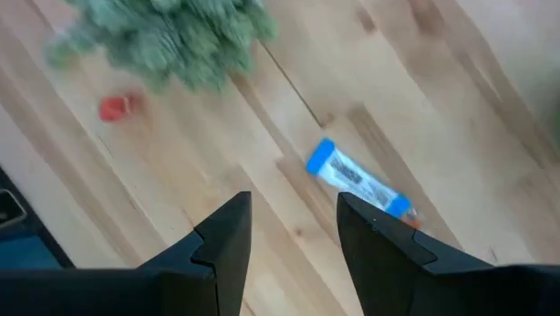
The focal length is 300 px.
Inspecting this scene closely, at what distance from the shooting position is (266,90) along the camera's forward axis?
0.280m

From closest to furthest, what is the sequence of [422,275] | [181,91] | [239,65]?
[422,275] < [239,65] < [181,91]

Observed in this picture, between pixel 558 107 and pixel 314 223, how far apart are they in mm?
220

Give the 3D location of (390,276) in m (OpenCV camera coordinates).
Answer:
(0.027, 0.028, 0.072)

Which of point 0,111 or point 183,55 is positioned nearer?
point 183,55

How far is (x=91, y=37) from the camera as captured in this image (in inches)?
7.23

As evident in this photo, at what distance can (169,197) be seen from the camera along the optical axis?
0.327 metres

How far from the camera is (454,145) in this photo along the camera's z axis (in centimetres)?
25.6

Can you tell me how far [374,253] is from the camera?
0.259 ft

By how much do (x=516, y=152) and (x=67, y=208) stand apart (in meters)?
0.480

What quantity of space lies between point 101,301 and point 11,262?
449 mm

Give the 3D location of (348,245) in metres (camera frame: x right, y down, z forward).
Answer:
(0.022, 0.028, 0.096)

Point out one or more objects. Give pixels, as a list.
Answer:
- blue-and-white candy bar [359,188]

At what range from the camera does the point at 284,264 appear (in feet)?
1.026

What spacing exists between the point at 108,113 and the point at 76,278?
33.4cm

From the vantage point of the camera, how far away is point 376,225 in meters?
0.079

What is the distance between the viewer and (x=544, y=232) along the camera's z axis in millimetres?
254

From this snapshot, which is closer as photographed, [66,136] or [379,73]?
[379,73]
